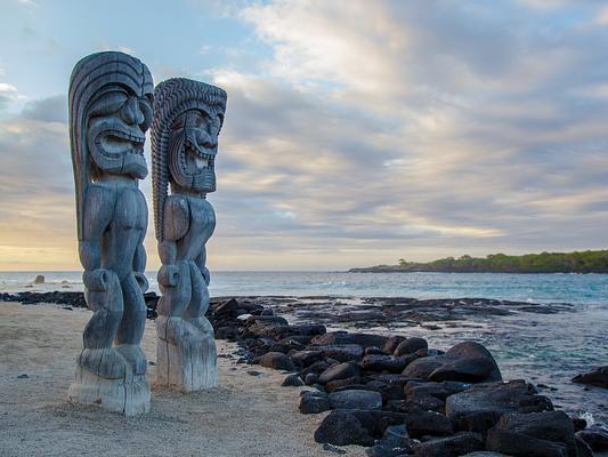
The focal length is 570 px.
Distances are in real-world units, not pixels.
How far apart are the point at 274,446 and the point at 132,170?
9.63 ft

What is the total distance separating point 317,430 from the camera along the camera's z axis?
5.44 m

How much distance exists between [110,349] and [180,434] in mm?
1069

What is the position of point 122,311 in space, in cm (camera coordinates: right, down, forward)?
(-175, 80, 554)

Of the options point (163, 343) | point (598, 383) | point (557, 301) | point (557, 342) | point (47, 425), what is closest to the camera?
point (47, 425)

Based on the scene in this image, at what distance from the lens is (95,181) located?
5.70 m

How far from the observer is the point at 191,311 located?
6939 millimetres

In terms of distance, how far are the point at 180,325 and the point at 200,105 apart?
2.64 metres

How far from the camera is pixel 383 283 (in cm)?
6505

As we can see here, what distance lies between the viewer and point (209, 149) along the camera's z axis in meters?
7.08

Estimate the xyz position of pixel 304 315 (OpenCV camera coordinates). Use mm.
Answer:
(-1, 3390, 22297)

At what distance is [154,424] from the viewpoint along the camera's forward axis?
535cm

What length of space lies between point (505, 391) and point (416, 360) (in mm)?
2225

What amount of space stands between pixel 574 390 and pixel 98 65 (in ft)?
27.6

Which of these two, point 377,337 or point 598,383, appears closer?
point 598,383

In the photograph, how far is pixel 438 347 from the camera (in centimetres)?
1368

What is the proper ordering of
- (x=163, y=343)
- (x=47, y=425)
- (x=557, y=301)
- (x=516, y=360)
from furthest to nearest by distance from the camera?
(x=557, y=301) → (x=516, y=360) → (x=163, y=343) → (x=47, y=425)

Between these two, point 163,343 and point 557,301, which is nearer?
point 163,343

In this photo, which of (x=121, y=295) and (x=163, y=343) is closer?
(x=121, y=295)

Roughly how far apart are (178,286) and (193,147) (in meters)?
1.66

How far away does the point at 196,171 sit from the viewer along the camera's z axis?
6.96 m

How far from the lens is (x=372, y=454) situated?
502 centimetres

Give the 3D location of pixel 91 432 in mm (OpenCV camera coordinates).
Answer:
(-1791, 1719, 4849)
